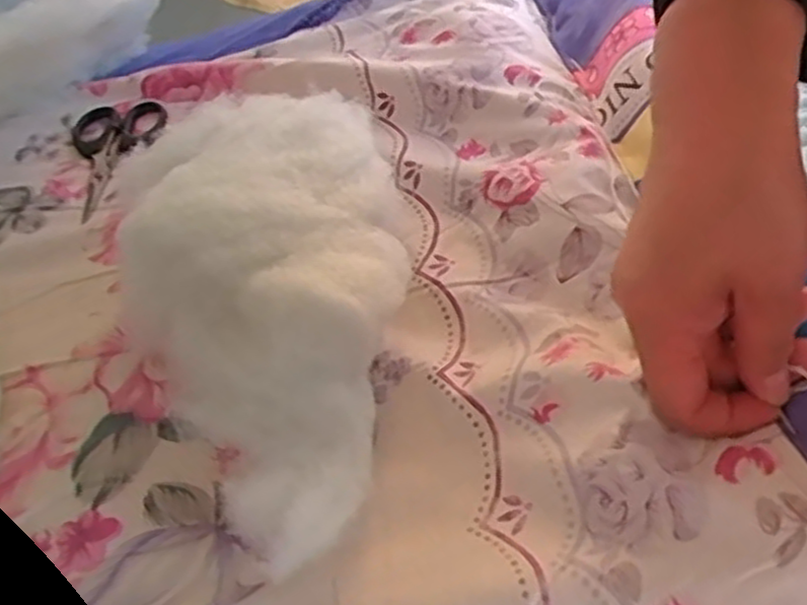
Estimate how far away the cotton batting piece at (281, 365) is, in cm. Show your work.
Edges: (237, 96), (278, 580)
True size ≈ 23.4 cm
Size in pixels = √((278 − 237)² + (580 − 96)²) = 486 px
Focal length ≈ 750 px
Distance = focal length × true size / size in pixels = 750 × 23.4 / 486 = 36.1 cm
